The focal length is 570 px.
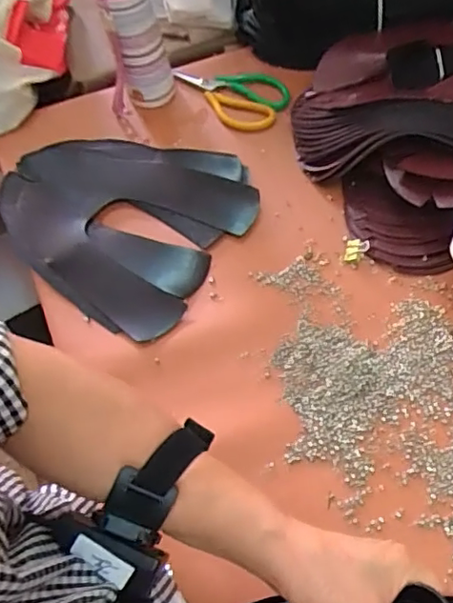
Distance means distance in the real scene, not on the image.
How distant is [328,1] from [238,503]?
669 millimetres

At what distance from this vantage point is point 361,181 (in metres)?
0.683

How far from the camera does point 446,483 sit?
0.494 metres

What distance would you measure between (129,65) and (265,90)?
0.174m

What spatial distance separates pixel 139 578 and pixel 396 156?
1.662ft

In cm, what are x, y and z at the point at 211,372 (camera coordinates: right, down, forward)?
(-1.3, 7.8, 60.6)

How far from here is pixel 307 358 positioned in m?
0.591

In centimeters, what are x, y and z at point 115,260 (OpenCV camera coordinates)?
(-11.8, -4.0, 68.7)

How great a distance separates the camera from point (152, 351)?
2.063 ft

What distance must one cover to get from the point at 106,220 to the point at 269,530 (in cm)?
51.0

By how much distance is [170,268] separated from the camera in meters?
0.664

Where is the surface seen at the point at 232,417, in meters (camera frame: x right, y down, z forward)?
(0.008, 0.120, 0.571)

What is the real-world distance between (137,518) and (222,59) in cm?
70.9

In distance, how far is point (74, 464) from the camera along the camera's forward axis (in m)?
0.340

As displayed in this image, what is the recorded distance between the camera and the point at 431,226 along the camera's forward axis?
63.4 cm

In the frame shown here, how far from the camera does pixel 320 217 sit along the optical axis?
0.696m

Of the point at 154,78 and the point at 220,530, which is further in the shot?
the point at 154,78

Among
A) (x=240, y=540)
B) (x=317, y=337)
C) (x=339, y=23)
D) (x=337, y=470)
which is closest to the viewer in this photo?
(x=240, y=540)

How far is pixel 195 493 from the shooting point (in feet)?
1.090

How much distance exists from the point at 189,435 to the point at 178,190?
441 mm

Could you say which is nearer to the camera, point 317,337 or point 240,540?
point 240,540

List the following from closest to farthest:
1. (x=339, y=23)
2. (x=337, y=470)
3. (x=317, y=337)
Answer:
(x=337, y=470)
(x=317, y=337)
(x=339, y=23)
